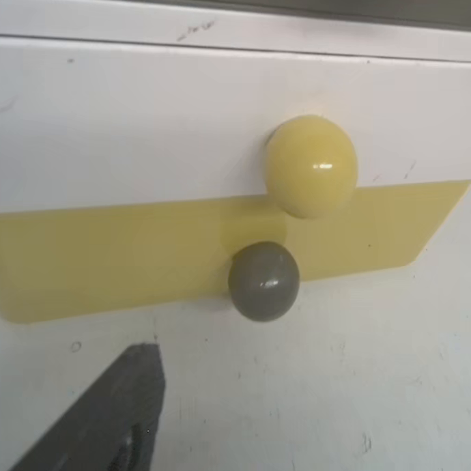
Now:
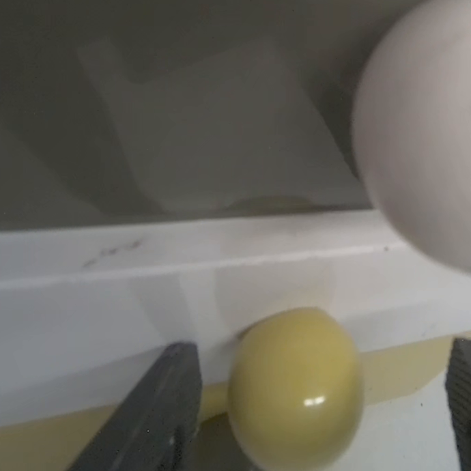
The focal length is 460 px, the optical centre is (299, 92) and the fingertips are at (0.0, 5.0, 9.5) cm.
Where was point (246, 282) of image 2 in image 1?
[275, 78]
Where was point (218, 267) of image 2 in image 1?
[258, 57]
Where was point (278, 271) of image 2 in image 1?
[295, 70]
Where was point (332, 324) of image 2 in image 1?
[334, 125]
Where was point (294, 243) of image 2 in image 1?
[306, 44]
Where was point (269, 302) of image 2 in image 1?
[290, 103]
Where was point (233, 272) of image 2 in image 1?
[267, 64]
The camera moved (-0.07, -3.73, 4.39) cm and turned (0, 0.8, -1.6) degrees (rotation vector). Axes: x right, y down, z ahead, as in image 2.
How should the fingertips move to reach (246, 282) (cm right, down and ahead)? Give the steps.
In image 1: (275, 78)
Lens distortion: small
With the camera's turn undone = (275, 78) rotated by (0, -0.8, 1.6) degrees = (269, 77)
Shift in y = 77 - 282 = -205 px
Pixels from centre = 77 - 92 = -15 px
Depth = (focal length * move down - pixels from centre * move ahead) / shift = (460 * (-3.73) - (-15) * 4.39) / (-205) = (-1715.8 - (-65.85)) / (-205) = -1649.95 / (-205) = 8.0 cm
Right of the camera ≈ -1.0 cm
Down from the camera ≈ 3.1 cm
From the fingertips = (right, down, depth) - fingertips = (-1.0, 3.1, 8.0) - (0.0, 5.0, 9.5) = (-1.0, -1.9, -1.5) cm
Is that point where the fingertips would close? no
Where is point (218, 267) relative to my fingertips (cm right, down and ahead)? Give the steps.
In image 1: (258, 57)
Lens distortion: small
With the camera's turn undone = (258, 57) rotated by (0, -0.8, 1.6) degrees = (253, 56)
Shift in y = 56 - 267 = -211 px
Pixels from centre = 56 - 92 = -36 px
Depth = (focal length * move down - pixels from centre * move ahead) / shift = (460 * (-3.73) - (-36) * 4.39) / (-211) = (-1715.8 - (-158.04)) / (-211) = -1557.76 / (-211) = 7.4 cm
Right of the camera ≈ -1.3 cm
Down from the camera ≈ 2.6 cm
From the fingertips = (right, down, depth) - fingertips = (-1.3, 2.6, 7.4) - (0.0, 5.0, 9.5) = (-1.3, -2.4, -2.1) cm
Is that point where the fingertips would close? no
